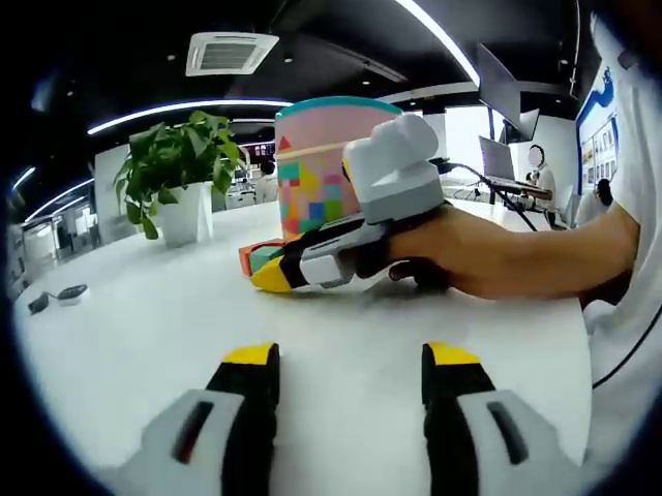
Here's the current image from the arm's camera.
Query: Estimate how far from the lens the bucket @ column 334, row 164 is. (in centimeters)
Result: I'd estimate 23.0 centimeters.
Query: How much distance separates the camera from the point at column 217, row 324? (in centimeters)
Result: Depth: 15.2 centimeters.
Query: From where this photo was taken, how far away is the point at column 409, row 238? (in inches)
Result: Looks like 6.2 inches.
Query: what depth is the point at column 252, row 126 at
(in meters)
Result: Looks like 4.733 meters.
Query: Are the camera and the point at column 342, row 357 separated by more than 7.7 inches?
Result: no
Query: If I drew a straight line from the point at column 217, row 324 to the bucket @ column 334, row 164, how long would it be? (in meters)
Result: roughly 0.198 meters
